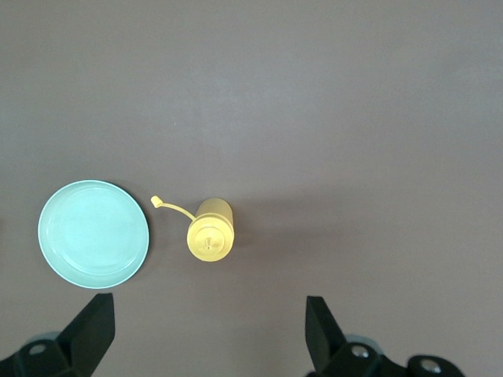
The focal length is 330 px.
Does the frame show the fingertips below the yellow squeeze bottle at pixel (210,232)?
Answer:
yes
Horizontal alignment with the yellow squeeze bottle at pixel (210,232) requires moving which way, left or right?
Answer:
left
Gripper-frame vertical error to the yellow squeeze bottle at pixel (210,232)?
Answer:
3.1 cm down
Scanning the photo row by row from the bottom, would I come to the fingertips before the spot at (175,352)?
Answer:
no
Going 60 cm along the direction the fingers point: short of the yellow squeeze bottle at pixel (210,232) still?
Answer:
no
